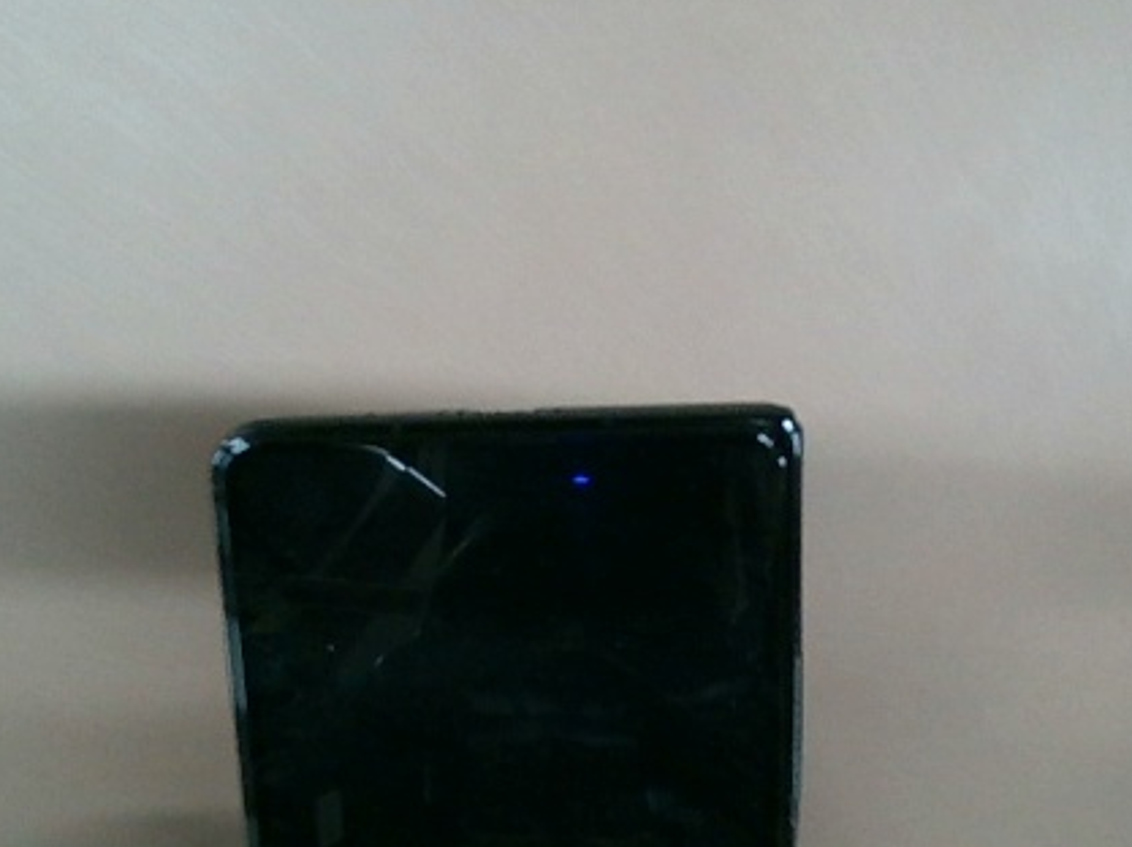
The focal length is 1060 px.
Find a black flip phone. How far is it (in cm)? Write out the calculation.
Pixel: (514, 631)
Edges: (242, 779), (794, 779)
Size in the image = 794 - 242 = 552 px
Real size ≈ 7.0 cm
Distance = focal length · real size / size in the image = 1060 · 7.0 / 552 = 13.4 cm
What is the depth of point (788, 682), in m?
0.132
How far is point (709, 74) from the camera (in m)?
0.180
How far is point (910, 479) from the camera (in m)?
0.203
